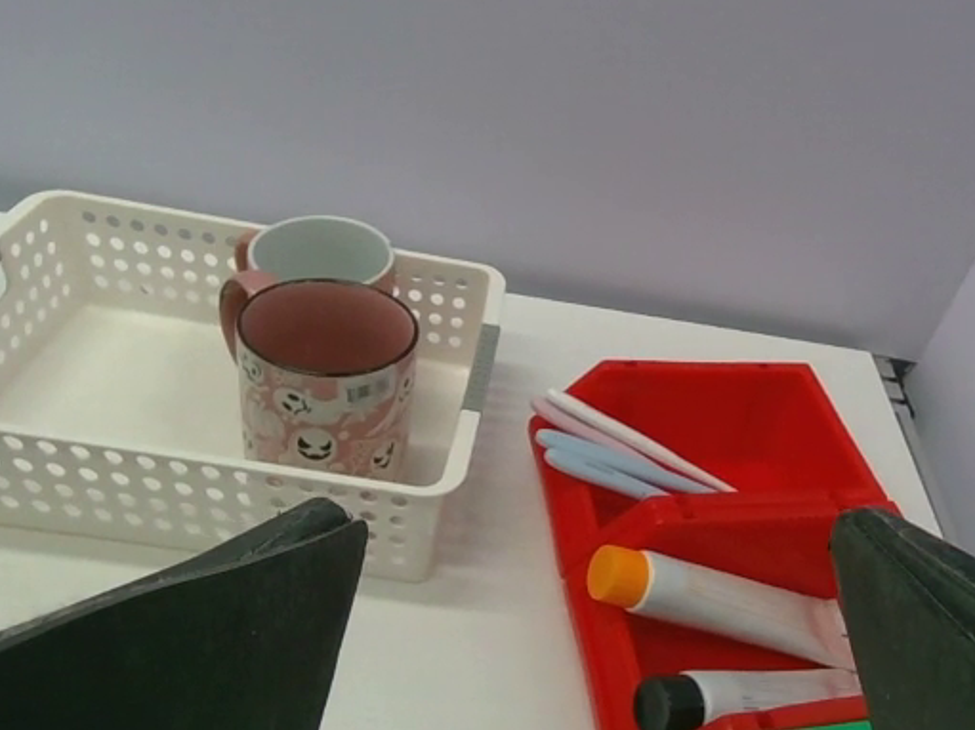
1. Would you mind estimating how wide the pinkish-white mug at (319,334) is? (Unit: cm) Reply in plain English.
The pinkish-white mug at (319,334) measures 8.2cm across.
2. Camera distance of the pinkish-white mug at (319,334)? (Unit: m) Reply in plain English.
Along the camera's viewing axis, the pinkish-white mug at (319,334) is 0.400m out.
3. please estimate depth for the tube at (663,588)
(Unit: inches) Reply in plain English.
In camera coordinates, the tube at (663,588) has a depth of 15.5in.
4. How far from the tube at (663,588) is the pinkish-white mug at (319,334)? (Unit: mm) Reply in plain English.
In the real scene, the pinkish-white mug at (319,334) and the tube at (663,588) are separated by 206mm, point to point.
